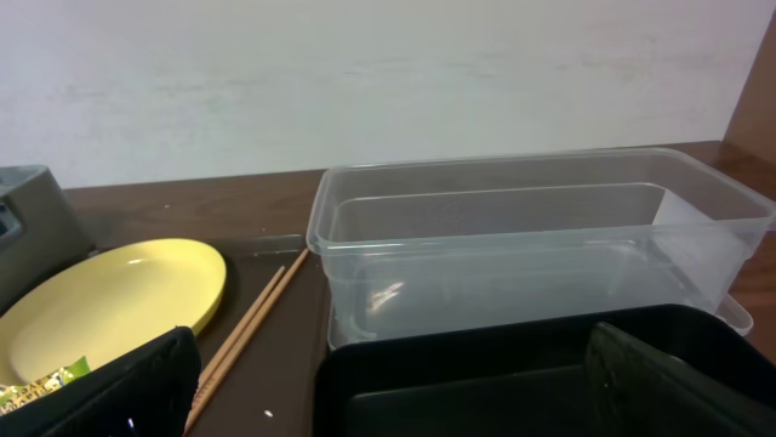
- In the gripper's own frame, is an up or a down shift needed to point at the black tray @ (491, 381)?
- down
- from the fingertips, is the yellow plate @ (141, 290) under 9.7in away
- no
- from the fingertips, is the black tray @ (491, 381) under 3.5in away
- no
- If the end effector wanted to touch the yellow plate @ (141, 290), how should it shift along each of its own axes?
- left by 9.5in, then down by 6.1in, then forward by 9.7in
